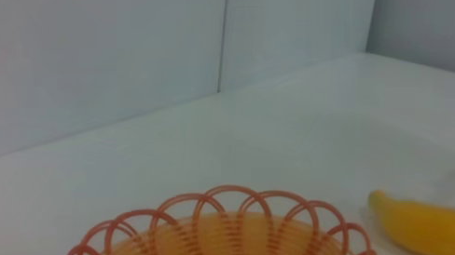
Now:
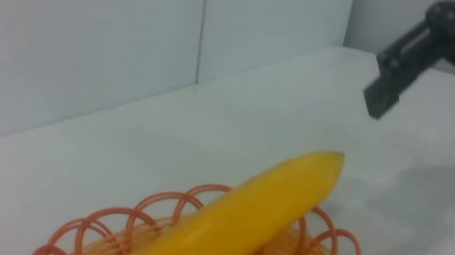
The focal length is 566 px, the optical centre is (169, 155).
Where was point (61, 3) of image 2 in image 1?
[84, 24]
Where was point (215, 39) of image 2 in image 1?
[233, 49]
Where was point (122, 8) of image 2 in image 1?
[142, 25]
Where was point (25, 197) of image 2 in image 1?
[58, 205]
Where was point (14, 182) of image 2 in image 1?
[48, 192]
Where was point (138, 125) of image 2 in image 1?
[161, 134]
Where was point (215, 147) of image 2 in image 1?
[236, 152]
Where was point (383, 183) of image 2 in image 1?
[399, 180]
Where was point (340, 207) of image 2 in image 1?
[357, 204]
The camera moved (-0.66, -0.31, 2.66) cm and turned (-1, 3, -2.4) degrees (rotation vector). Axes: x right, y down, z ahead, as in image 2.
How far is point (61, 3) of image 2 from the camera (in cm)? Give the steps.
Match in image 1: (84, 24)
Lens distortion: small
With the camera's turn undone = (84, 24) rotated by (1, -3, 2.4) degrees = (59, 8)
Shift in y = 8 - 3 = 5 px, too small to triangulate
Depth: about 47.5 cm
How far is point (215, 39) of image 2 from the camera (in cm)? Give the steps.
Match in image 1: (233, 49)
Lens distortion: small
With the camera's turn undone = (233, 49) rotated by (1, -3, 2.4) degrees = (208, 41)
Shift in x = 208 - 215 = -7 px, too small to triangulate
Depth: about 64.5 cm
